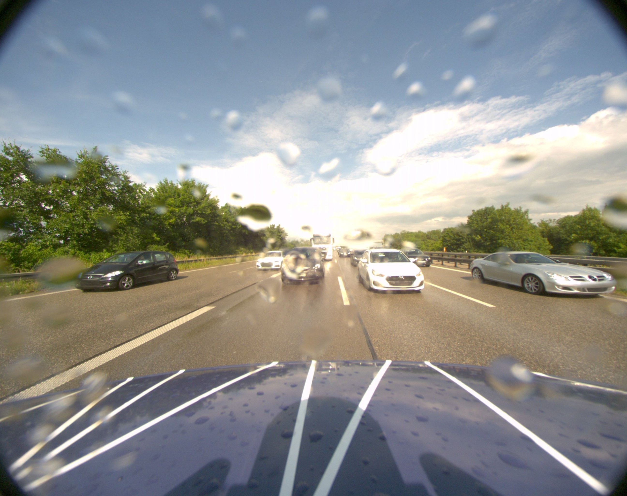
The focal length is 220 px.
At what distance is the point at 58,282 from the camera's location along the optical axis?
1013 centimetres

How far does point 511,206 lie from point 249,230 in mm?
54951

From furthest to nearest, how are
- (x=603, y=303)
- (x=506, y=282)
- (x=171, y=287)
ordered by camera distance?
(x=171, y=287) > (x=506, y=282) > (x=603, y=303)

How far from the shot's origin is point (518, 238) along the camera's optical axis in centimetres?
4838

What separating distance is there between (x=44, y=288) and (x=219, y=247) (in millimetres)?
21338

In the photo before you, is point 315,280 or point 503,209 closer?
point 315,280

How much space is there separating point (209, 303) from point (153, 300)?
2.19 meters

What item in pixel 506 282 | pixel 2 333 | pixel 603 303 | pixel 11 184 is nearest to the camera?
pixel 2 333

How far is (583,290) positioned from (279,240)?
60.3m

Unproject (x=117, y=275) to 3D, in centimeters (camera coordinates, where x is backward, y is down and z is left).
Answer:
(-859, 97, 770)

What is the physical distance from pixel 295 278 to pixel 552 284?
26.7ft

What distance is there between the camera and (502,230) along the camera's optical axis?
47744 mm

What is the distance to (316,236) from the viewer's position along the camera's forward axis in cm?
2739

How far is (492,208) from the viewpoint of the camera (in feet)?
174

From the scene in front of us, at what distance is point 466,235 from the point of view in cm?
5517

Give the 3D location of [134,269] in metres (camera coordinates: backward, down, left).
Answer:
(-9.10, 0.79, 7.44)

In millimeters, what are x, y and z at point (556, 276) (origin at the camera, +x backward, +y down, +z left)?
(-6506, 773, -7158)

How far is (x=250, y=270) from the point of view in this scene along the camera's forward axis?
17.3 metres

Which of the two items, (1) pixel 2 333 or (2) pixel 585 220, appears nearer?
(1) pixel 2 333

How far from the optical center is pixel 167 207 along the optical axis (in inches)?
834

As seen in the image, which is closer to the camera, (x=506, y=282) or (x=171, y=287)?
(x=506, y=282)

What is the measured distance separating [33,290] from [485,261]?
61.7 feet

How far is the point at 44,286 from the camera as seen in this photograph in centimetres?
963
